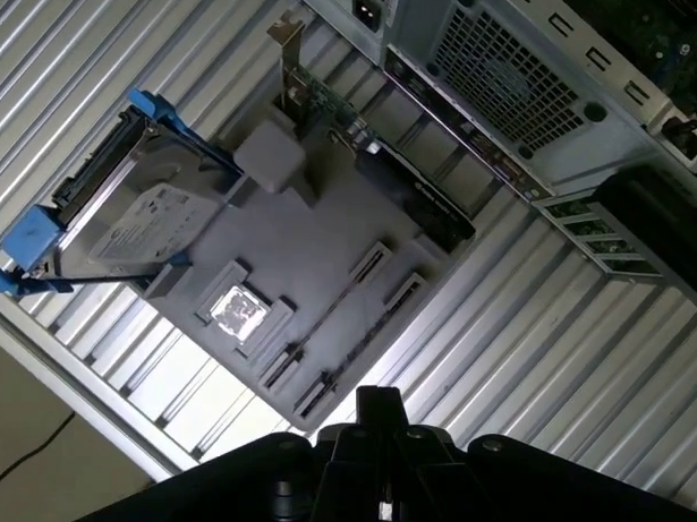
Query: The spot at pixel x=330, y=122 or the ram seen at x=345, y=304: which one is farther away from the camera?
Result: ram seen at x=345, y=304
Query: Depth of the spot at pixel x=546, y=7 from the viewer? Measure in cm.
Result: 19.2
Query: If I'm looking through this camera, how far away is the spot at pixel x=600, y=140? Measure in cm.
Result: 22.5
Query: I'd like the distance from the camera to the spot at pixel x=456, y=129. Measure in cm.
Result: 34.2
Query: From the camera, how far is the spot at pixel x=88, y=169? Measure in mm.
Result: 212
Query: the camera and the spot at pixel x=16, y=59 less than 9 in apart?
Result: no
